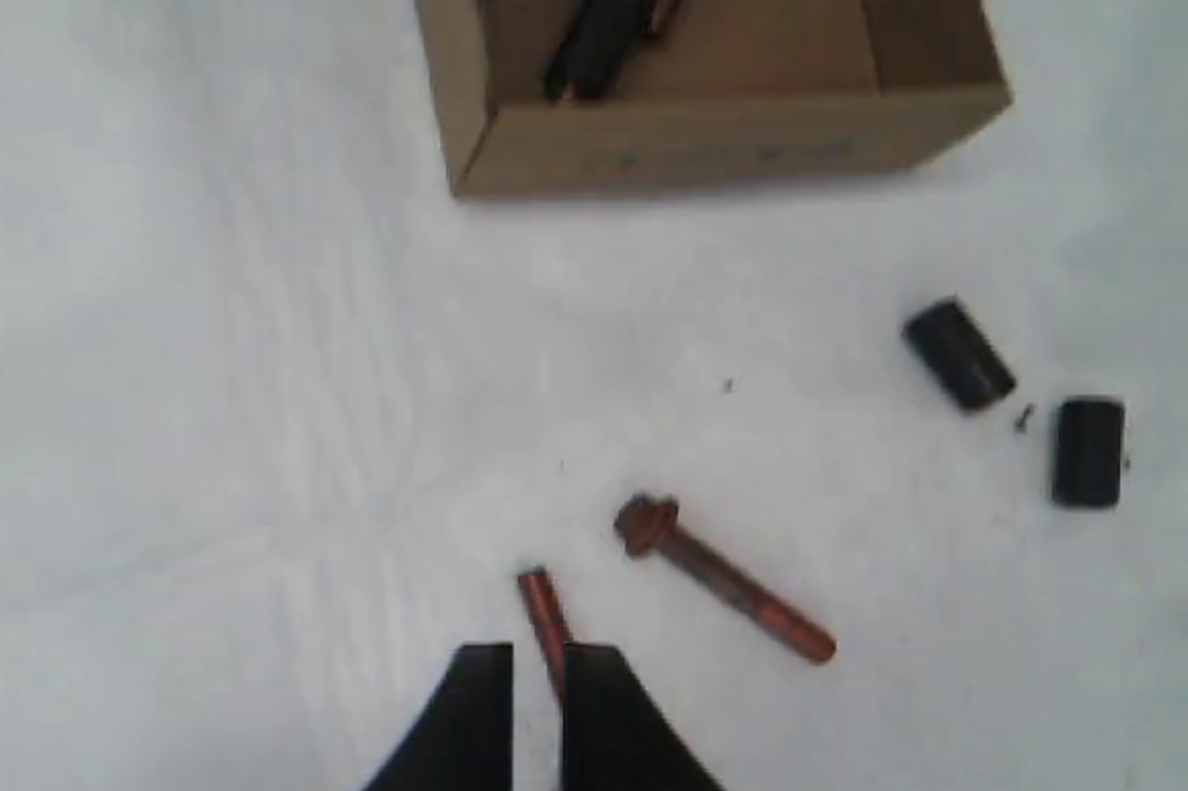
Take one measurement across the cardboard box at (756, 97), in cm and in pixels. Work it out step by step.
Actual size ≈ 16.1 cm
Edge pixels: (434, 97), (1010, 97)
Apparent size = 1010 − 434 = 576 px
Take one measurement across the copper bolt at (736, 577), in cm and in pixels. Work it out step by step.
Actual size ≈ 7.0 cm
Edge pixels: (621, 510), (823, 629)
Apparent size = √((823 − 621)² + (629 − 510)²) = 234 px
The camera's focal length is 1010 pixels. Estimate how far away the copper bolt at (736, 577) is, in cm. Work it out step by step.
Distance = focal length × actual size ÷ apparent size = 1010 × 7.0 ÷ 234 = 30.2 cm
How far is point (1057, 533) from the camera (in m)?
0.339
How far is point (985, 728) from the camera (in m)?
0.317
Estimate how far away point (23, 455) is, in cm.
25.8
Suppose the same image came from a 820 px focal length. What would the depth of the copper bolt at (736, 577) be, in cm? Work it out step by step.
Distance = focal length × actual size ÷ apparent size = 820 × 7.0 ÷ 234 = 24.5 cm
